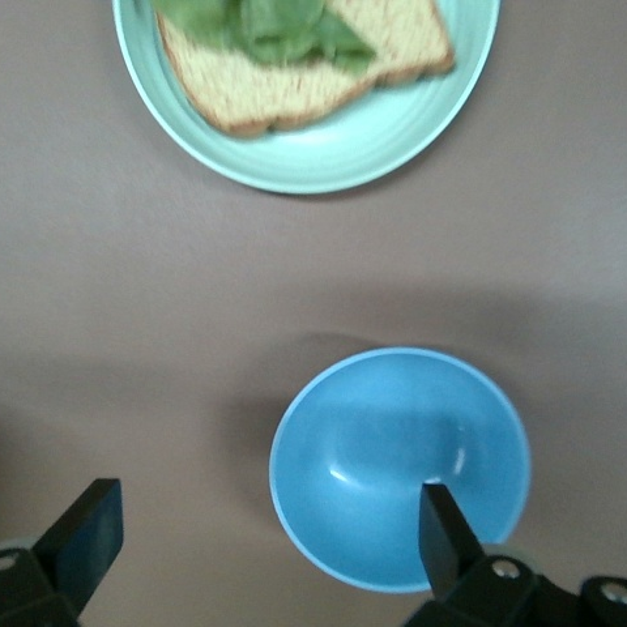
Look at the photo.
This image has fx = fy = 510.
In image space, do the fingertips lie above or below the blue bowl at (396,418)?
below
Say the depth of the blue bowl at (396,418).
30.6 centimetres
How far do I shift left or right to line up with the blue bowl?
6.6 centimetres right
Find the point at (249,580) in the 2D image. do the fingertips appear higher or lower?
higher
